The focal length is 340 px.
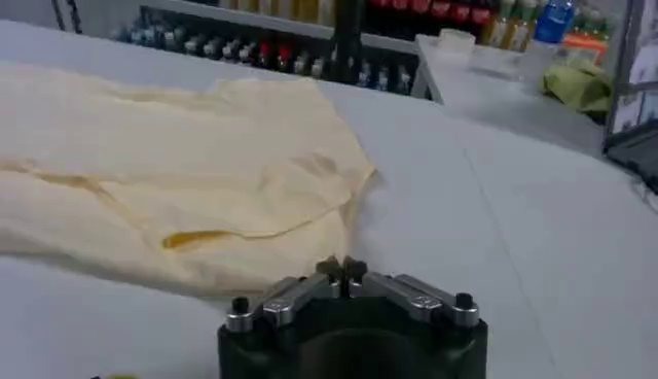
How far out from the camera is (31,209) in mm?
263

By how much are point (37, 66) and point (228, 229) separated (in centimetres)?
43.4

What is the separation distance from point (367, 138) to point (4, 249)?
0.367 m

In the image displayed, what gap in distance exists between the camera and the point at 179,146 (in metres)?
0.368

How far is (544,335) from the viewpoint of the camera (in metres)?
0.249

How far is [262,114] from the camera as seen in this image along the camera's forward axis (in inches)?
17.76

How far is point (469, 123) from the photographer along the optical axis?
1.811 feet

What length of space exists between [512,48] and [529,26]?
84mm

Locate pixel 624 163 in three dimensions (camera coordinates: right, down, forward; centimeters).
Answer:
(43.4, -4.9, 50.1)

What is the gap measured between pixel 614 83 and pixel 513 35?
83.2 cm

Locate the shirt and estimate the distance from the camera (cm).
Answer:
[163, 170], 32.8 cm

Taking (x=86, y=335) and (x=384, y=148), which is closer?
(x=86, y=335)

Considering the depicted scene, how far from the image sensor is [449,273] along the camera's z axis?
28.3 cm

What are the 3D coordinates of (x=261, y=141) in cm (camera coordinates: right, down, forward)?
(-8.4, -6.4, 39.9)

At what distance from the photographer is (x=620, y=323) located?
0.879 feet

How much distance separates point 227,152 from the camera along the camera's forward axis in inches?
14.59

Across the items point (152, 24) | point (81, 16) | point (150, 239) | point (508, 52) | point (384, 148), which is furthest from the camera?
point (152, 24)
